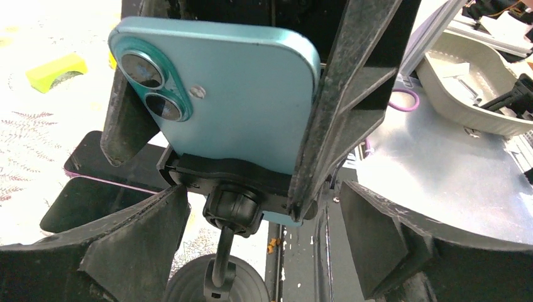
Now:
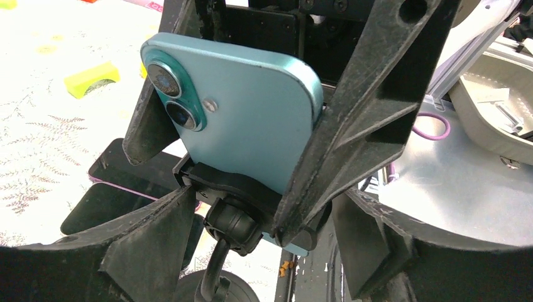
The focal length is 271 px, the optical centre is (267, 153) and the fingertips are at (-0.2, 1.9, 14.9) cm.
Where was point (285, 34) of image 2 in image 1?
[257, 11]
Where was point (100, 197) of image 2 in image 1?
[79, 191]
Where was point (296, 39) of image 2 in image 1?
[270, 16]
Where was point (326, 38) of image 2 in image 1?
[297, 13]
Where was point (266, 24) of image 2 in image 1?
[235, 2]
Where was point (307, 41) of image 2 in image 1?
[278, 17]
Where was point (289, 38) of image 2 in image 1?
[262, 15]
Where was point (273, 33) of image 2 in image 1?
[244, 11]
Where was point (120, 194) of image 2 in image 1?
[100, 187]
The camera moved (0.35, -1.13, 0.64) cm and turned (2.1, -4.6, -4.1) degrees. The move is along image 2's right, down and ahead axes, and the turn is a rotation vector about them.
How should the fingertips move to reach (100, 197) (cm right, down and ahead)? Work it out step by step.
Match in image 1: (79, 191)
Lens distortion: small
With the camera's turn undone = (79, 191) rotated by (-2.1, 4.6, 4.1) degrees = (106, 187)
Disparity in y = 187 - 197 = -10 px
Pixels from centre = 187 - 153 = 34 px
Depth = (focal length · move down - pixels from centre · move ahead) / disparity = (271 · (-1.13) - 34 · 0.64) / (-10) = (-306.23 - 21.76) / (-10) = -327.99 / (-10) = 32.8 cm
Right of the camera ≈ -20.5 cm
Down from the camera ≈ 5.4 cm
Offset = (right, down, depth) - fingertips = (-20.5, 5.4, 32.8) - (-0.2, 1.9, 14.9) = (-20.3, 3.5, 17.9) cm
Between the fingers? no
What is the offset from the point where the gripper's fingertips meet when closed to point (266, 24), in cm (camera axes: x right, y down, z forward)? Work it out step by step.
Match in image 1: (235, 2)
Lens distortion: too large to triangulate
Depth ≈ 13.2 cm
Right of the camera = (x - centre x) · depth / focal length = (266 - 267) · 13.2 / 271 = 0.0 cm
Down from the camera = (y - centre y) · depth / focal length = (24 - 153) · 13.2 / 271 = -6.3 cm
Offset = (right, down, depth) - fingertips = (0.0, -6.3, 13.2) - (-0.2, 1.9, 14.9) = (0.2, -8.2, -1.7) cm
Between the fingers? no
